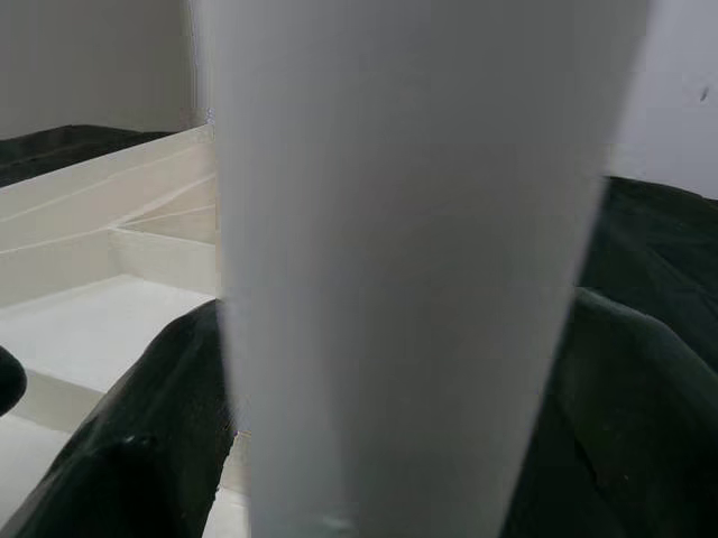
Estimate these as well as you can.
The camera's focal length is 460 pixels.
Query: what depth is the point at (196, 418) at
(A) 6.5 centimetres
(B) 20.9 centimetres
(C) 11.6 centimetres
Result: A
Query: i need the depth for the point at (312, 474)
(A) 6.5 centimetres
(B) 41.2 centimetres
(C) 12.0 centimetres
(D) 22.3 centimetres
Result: A
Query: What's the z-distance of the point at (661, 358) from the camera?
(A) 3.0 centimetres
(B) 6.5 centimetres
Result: B
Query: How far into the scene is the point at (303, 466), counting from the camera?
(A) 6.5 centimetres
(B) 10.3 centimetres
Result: A
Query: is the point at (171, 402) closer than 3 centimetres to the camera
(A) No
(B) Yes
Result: A
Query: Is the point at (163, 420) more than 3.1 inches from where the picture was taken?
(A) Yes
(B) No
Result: B
